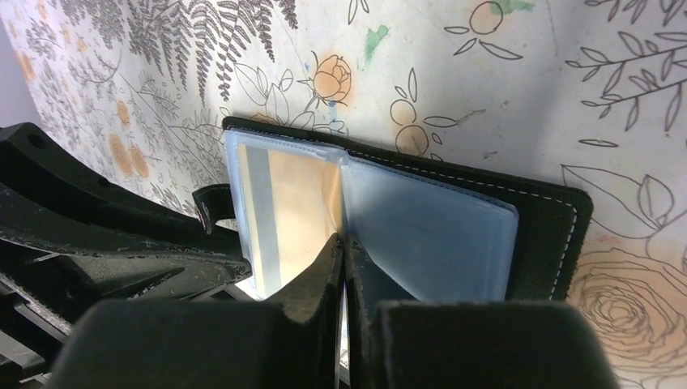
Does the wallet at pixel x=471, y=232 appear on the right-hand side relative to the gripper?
Yes
